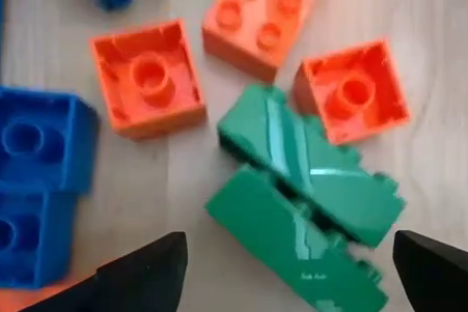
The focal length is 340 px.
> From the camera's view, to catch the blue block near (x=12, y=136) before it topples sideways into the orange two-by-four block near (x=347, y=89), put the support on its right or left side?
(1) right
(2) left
(1)
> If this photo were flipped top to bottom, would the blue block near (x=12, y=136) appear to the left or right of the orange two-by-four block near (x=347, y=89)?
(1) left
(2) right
(1)
